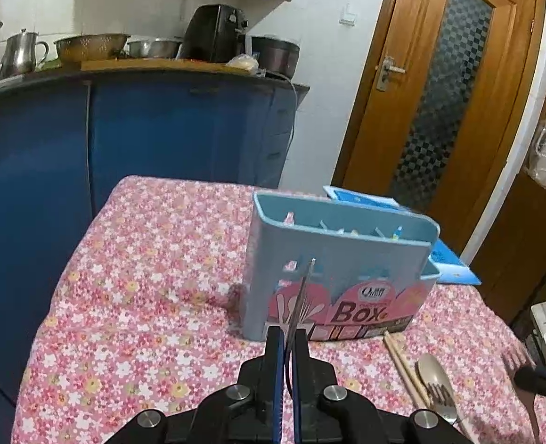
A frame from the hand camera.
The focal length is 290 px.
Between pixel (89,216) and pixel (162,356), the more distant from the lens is pixel (89,216).
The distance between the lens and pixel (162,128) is 64.6 cm.
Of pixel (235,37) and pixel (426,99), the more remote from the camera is pixel (426,99).
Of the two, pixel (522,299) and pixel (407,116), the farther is pixel (407,116).
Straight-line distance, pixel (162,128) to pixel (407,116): 112.7 cm.
